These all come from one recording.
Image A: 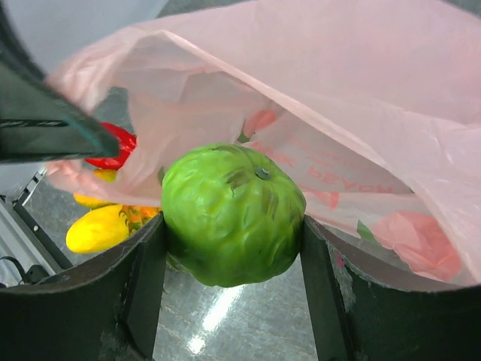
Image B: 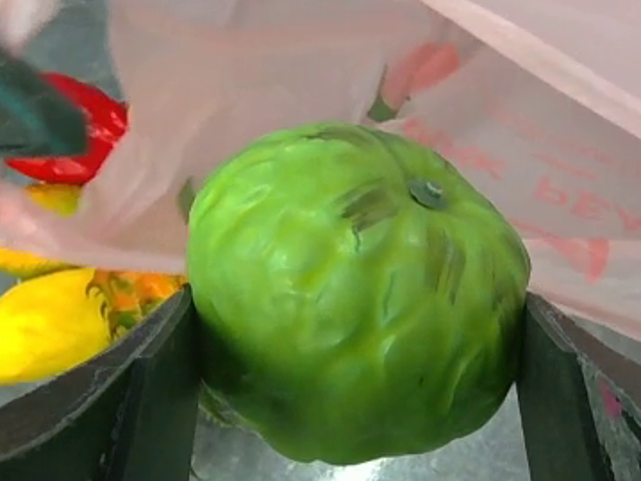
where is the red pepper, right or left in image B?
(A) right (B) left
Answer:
(B) left
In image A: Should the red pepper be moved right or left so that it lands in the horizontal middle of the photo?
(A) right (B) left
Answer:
(A) right
